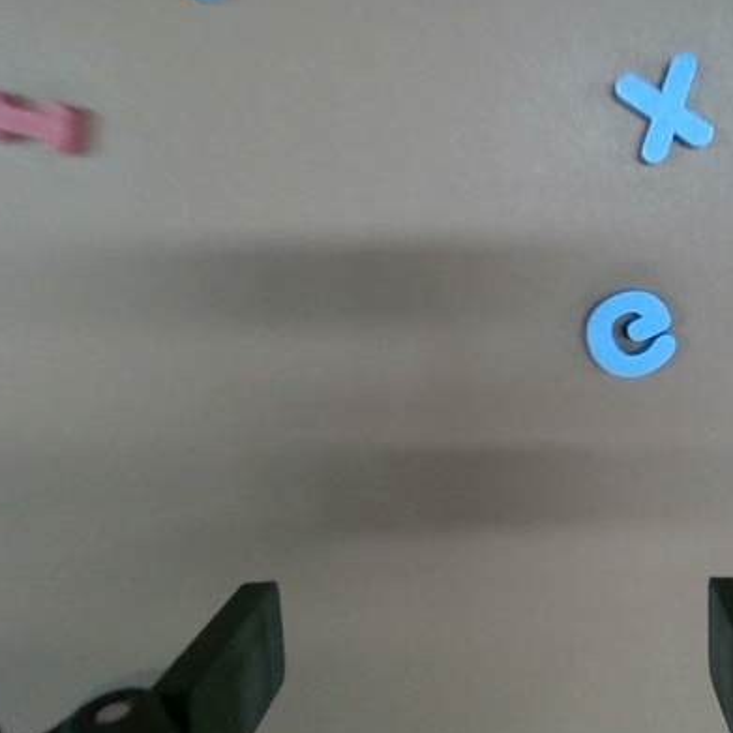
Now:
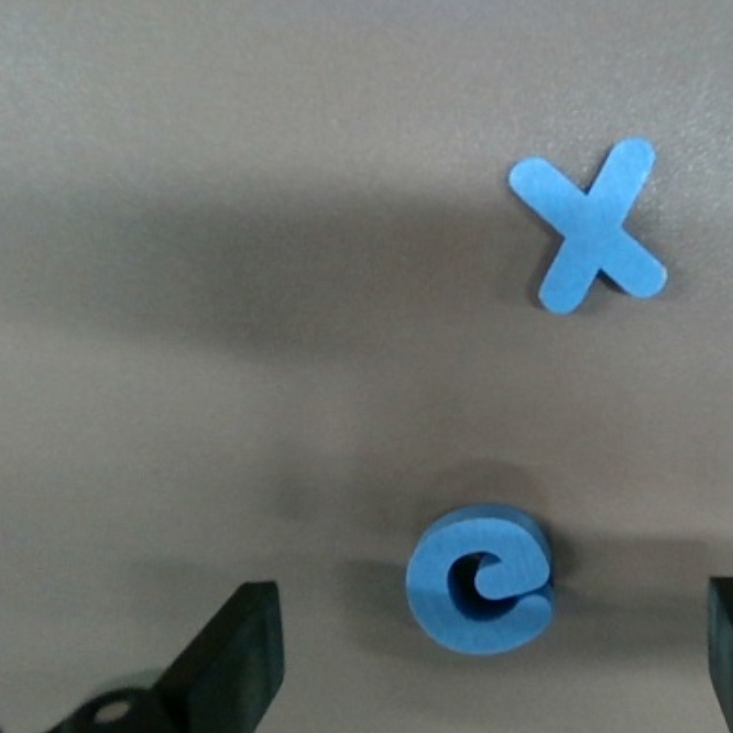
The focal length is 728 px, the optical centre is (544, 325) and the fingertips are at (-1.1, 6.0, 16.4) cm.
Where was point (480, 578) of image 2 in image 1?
[630, 328]
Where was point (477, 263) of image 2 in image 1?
[602, 142]
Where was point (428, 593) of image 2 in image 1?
[601, 342]
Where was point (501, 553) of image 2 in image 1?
[641, 312]
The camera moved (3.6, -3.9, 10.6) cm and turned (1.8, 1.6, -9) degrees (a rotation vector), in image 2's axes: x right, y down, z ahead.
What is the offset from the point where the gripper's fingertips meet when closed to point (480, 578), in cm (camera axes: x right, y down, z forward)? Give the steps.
In image 1: (630, 328)
Lens distortion: small
Without the rotation = (630, 328) rotated by (-1.8, -1.6, 9) degrees = (606, 363)
Parallax in y = 363 - 578 = -215 px
Pixels from centre = 363 - 325 = 38 px
Depth = (focal length · move down - pixels from centre · move ahead) / parallax = (728 · (-3.9) - 38 · 10.6) / (-215) = (-2839.2 - 402.8) / (-215) = -3242 / (-215) = 15.1 cm
Right of the camera = (x - centre x) · depth / focal length = (480 - 544) · 15.1 / 728 = -1.3 cm
Down from the camera = (y - centre y) · depth / focal length = (578 - 325) · 15.1 / 728 = 5.2 cm
From the fingertips = (right, down, depth) - fingertips = (-1.3, 5.2, 15.1) - (-1.1, 6.0, 16.4) = (-0.2, -0.8, -1.3) cm
Between the fingers? yes
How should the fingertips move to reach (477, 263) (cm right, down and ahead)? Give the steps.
In image 1: (602, 142)
Lens distortion: small
Without the rotation = (602, 142) rotated by (-1.8, -1.6, 9) degrees = (607, 176)
Parallax in x = 607 - 477 = 130 px
Pixels from centre = 607 - 544 = 63 px
Depth = (focal length · move right - pixels from centre · move ahead) / parallax = (728 · 3.6 - 63 · 10.6) / 130 = (2620.8 - 667.8) / 130 = 1953 / 130 = 15.0 cm
Right of the camera = (x - centre x) · depth / focal length = (477 - 544) · 15.0 / 728 = -1.4 cm
Down from the camera = (y - centre y) · depth / focal length = (263 - 325) · 15.0 / 728 = -1.3 cm
From the fingertips = (right, down, depth) - fingertips = (-1.4, -1.3, 15.0) - (-1.1, 6.0, 16.4) = (-0.3, -7.3, -1.4) cm
Between the fingers? no
